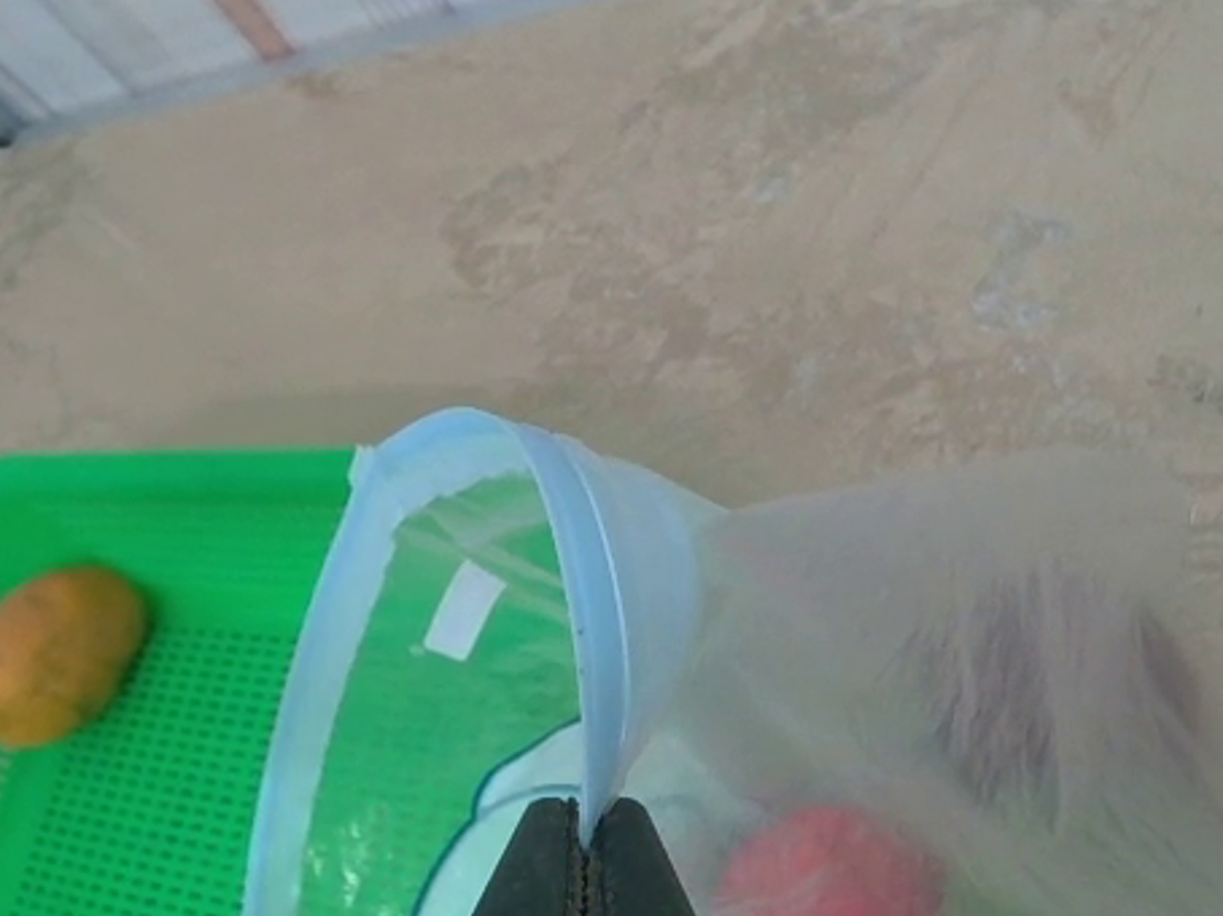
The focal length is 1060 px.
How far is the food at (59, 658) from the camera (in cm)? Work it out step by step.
Actual span ≈ 6.5 cm
Endpoints: (2, 601), (104, 704)
Span in the image = √((104 - 2)² + (704 - 601)²) = 145 px
Distance = focal length · actual span / span in the image = 1060 · 6.5 / 145 = 47.5 cm
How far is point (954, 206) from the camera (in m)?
0.44
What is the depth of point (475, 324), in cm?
52.1
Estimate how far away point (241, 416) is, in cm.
56.5
